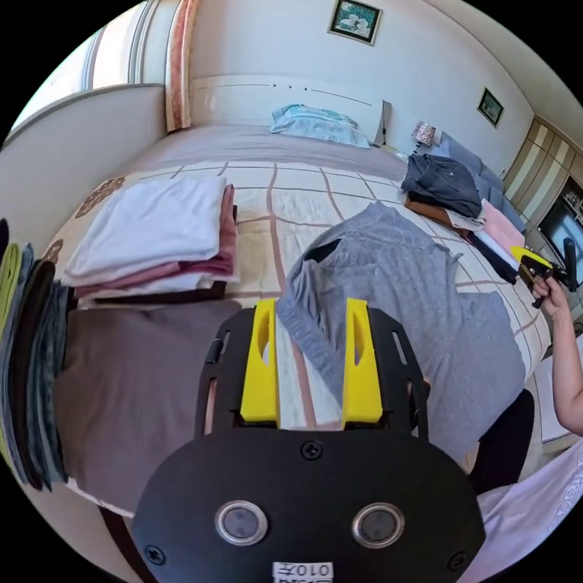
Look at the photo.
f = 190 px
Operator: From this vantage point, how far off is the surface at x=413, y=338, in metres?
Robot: About 0.287m from the camera.
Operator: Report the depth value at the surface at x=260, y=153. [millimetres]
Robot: Looks like 816mm.
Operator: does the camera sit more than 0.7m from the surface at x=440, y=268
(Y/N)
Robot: N
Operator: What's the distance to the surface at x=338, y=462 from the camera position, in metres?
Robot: Close to 0.039m.
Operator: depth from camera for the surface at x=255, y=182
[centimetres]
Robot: 58.3cm from the camera.
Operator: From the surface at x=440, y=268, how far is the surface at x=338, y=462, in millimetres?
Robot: Approximately 552mm.
